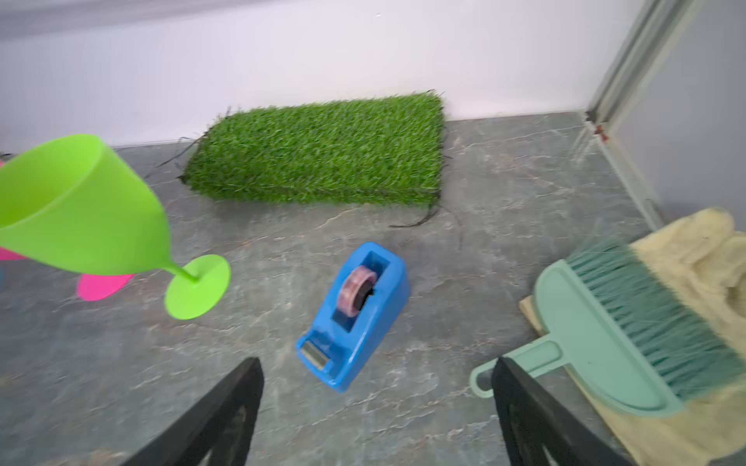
Give me the side offset to the blue tape dispenser located at (369, 293), measured from the fingertips. Answer in centimetres.
left by 0.6 cm
How far would my fingertips travel in a straight line to get to the lime green goblet located at (84, 219)? Answer in centimetres.
21.2 cm
How far ahead along the tool axis is the blue tape dispenser located at (369, 293) from the TCP? Answer in centimetres.
11.7 cm
